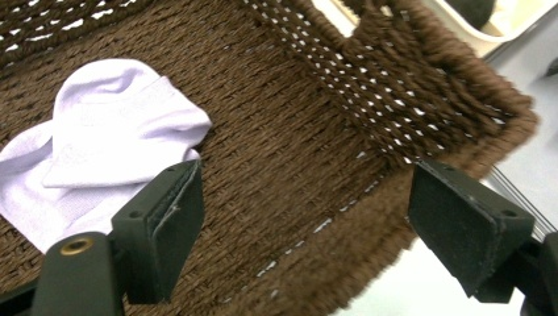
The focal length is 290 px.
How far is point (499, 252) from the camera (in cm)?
6.3
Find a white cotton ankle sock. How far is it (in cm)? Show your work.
Pixel: (124, 128)
Edges: (25, 235), (168, 80)
Size in pixels = √((168 − 25)² + (235 − 80)²) = 211 px
Actual size ≈ 13.8 cm
Distance from the camera = focal length × actual size ÷ size in pixels = 290 × 13.8 ÷ 211 = 19.0 cm
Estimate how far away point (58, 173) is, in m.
0.18
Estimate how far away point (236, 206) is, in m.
0.21
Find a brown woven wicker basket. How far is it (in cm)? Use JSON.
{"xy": [332, 107], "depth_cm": 23.6}
